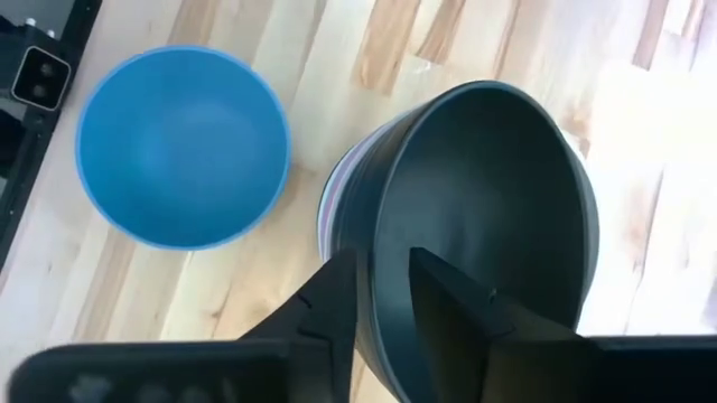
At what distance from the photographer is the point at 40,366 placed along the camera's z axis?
3.4 centimetres

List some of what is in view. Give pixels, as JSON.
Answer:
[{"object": "black bowl", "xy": [482, 213]}]

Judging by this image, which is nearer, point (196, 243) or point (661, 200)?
point (196, 243)

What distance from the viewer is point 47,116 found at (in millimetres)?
306

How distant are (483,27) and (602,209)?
228mm

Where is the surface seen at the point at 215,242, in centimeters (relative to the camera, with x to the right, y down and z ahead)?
(-10.3, 3.0, 26.4)

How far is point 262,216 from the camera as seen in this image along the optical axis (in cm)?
26.6

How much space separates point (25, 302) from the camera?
307 millimetres

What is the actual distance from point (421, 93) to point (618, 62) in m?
0.225

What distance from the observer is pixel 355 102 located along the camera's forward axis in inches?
13.72

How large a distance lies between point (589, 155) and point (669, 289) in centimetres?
17.3

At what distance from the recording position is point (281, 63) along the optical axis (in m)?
0.339

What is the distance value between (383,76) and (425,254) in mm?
286

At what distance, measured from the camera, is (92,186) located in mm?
252

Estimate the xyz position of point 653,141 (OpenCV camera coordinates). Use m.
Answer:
(0.323, -0.065, 0.392)

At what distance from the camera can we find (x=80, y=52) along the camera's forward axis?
12.31 inches

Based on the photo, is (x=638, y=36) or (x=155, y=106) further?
(x=638, y=36)

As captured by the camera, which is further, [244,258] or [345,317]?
[244,258]
